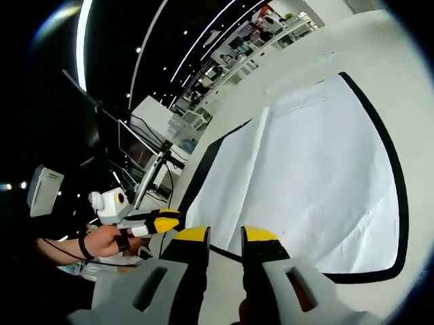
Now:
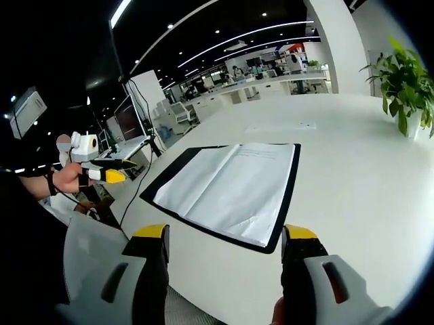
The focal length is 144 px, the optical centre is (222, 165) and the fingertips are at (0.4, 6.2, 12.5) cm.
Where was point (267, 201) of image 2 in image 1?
[371, 174]
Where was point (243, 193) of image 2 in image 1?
[318, 172]
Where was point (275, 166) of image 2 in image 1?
[337, 105]
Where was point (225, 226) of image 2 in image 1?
[314, 256]
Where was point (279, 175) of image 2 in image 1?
[354, 115]
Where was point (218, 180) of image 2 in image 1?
[262, 166]
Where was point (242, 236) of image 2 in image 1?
[354, 272]
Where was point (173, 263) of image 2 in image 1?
out of view
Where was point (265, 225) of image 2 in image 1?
[389, 227]
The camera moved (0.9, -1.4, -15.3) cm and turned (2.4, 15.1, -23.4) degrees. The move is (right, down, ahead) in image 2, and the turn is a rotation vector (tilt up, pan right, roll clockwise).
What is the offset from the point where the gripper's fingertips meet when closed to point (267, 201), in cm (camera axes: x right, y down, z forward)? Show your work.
In image 1: (371, 174)
Lens distortion: too large to triangulate
Estimated depth: about 25.3 cm
Right of the camera: about 8.3 cm
Down from the camera: about 6.8 cm
Offset = (right, down, depth) - fingertips = (8.3, 6.8, 25.3) - (0.4, 6.2, 12.5) = (7.9, 0.6, 12.8) cm
Between the fingers? no
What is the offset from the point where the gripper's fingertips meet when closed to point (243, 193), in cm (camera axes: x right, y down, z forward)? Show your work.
In image 1: (318, 172)
Lens distortion: too large to triangulate
Estimated depth: about 29.4 cm
Right of the camera: about 4.4 cm
Down from the camera: about 5.9 cm
Offset = (right, down, depth) - fingertips = (4.4, 5.9, 29.4) - (0.4, 6.2, 12.5) = (4.0, -0.3, 16.9) cm
Between the fingers? no
